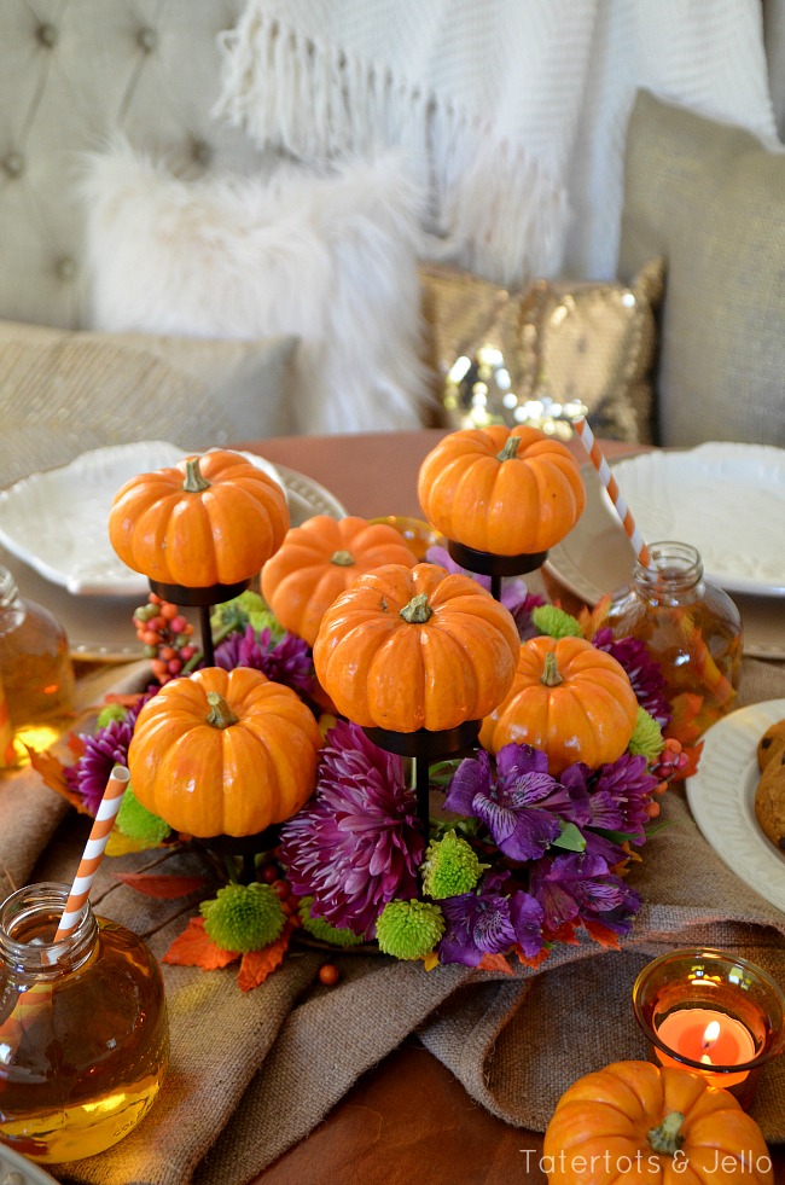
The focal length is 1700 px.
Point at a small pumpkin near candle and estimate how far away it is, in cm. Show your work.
Position in the image: (225, 754)
Opposite edges: (128, 764), (321, 742)
Apparent span = sqrt((321 - 128)^2 + (764 - 742)^2) = 194 px
Physical span ≈ 8.9 cm
Distance from the camera = focal length * physical span / apparent span = 1700 * 8.9 / 194 = 78.0 cm
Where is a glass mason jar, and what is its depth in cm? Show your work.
Position in the image: (682, 634)
Opposite edges: (651, 545), (714, 721)
Apparent span = sqrt((714 - 651)^2 + (721 - 545)^2) = 187 px
Physical span ≈ 10.1 cm
Distance from the camera = focal length * physical span / apparent span = 1700 * 10.1 / 187 = 91.8 cm
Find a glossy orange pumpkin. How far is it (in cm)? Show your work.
Position in the image: (651, 1132)
Opposite edges: (550, 1122), (762, 1139)
Apparent span = sqrt((762 - 550)^2 + (1139 - 1122)^2) = 213 px
Physical span ≈ 8.4 cm
Distance from the camera = focal length * physical span / apparent span = 1700 * 8.4 / 213 = 67.0 cm
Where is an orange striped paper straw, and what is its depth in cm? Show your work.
Position in the image: (93, 851)
Opposite edges: (58, 941), (123, 766)
Apparent span = sqrt((123 - 58)^2 + (941 - 766)^2) = 187 px
Physical span ≈ 7.7 cm
Distance from the camera = focal length * physical span / apparent span = 1700 * 7.7 / 187 = 70.0 cm
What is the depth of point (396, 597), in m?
0.749
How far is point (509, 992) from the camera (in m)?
0.783
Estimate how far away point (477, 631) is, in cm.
72.6
